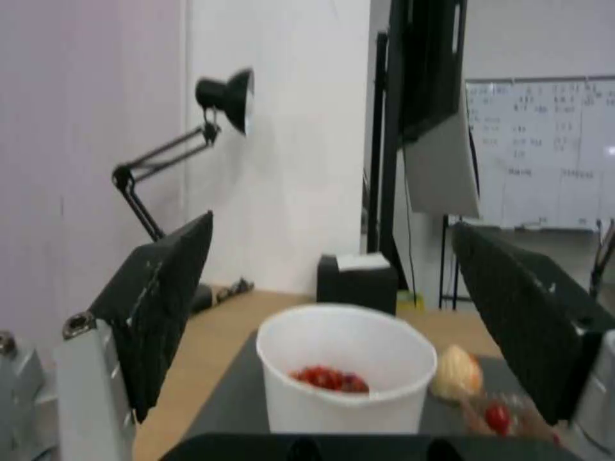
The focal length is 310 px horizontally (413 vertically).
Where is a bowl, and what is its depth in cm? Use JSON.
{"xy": [357, 340], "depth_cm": 49.8}
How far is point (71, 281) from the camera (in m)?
0.98
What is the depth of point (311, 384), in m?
0.44
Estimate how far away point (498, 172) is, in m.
2.74
